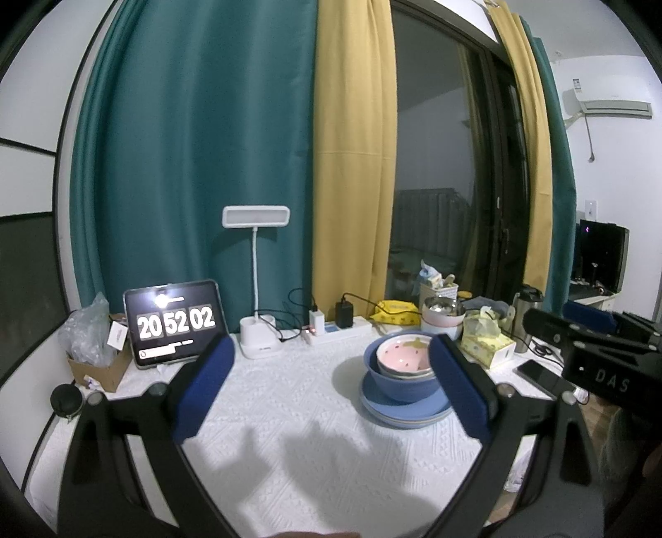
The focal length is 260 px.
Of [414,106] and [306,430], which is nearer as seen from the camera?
[306,430]

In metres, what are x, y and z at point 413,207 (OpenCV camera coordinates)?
(0.418, -0.296, 1.182)

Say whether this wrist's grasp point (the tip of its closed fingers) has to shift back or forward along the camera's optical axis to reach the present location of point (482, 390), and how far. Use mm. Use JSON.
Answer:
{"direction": "back", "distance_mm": 63}

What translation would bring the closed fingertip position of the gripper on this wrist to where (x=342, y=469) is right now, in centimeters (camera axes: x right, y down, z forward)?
(1.9, 24.9, 14.1)

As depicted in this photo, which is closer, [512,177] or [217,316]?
[217,316]

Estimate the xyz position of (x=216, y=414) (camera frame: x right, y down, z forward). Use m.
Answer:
(-0.198, 0.259, 0.362)

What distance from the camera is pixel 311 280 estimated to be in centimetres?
73.8

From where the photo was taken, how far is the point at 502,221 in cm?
104.7

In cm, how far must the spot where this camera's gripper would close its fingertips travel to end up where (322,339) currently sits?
53.2

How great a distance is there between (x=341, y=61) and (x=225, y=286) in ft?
2.169

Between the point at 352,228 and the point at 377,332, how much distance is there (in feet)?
0.979

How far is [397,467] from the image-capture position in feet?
0.882

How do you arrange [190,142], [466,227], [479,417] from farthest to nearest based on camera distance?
[466,227] > [190,142] > [479,417]

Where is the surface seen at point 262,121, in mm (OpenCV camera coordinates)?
(-165, -364, 545)

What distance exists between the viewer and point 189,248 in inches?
22.75

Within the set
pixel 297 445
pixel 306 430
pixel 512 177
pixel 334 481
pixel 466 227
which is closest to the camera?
pixel 334 481

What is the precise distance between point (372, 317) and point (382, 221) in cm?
26.9

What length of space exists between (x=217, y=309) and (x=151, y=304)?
16.8 centimetres

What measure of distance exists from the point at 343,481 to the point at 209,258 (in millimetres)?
565

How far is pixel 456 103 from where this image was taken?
3.799ft

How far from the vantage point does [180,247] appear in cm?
56.6

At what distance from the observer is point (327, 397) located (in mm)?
440

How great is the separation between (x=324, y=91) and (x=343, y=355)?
0.665m

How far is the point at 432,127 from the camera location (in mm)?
1135

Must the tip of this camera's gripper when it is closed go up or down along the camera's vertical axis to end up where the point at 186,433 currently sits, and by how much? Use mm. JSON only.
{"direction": "down", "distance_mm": 22}

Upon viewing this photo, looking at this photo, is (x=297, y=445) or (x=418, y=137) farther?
(x=418, y=137)

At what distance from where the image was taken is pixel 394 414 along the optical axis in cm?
37.0
